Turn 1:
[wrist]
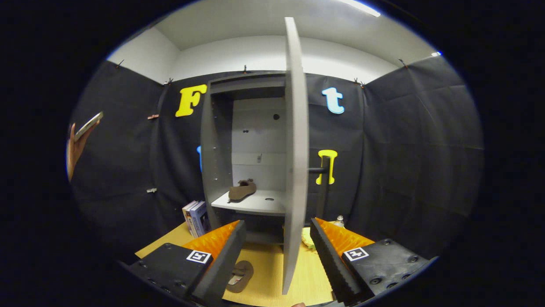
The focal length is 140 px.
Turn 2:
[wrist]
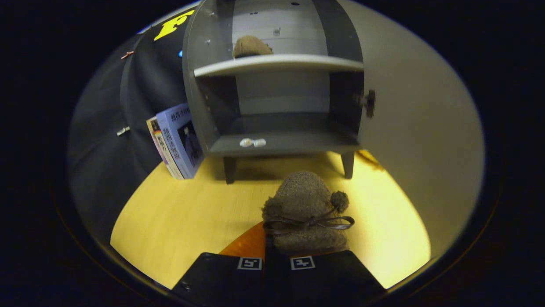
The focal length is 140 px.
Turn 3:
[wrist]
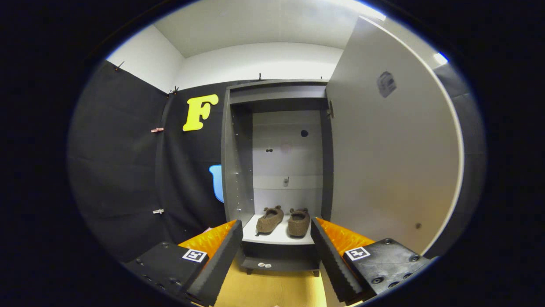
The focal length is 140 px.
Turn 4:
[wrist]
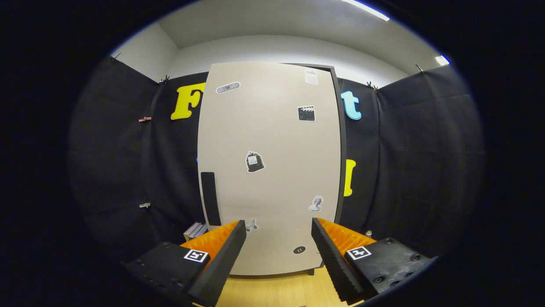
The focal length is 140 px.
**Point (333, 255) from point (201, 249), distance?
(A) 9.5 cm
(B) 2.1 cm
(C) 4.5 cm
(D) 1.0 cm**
(A) 9.5 cm

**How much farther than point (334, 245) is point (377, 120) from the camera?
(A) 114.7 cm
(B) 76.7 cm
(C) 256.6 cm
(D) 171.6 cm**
(B) 76.7 cm

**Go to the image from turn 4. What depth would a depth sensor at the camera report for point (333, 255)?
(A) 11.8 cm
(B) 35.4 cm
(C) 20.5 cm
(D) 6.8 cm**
(D) 6.8 cm

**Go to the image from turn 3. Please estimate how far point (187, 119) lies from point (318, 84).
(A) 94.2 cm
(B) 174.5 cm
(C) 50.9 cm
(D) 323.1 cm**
(A) 94.2 cm

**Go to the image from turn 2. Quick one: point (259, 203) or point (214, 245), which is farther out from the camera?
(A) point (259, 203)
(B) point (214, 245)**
(A) point (259, 203)

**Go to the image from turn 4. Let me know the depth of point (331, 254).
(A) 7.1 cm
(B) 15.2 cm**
(A) 7.1 cm

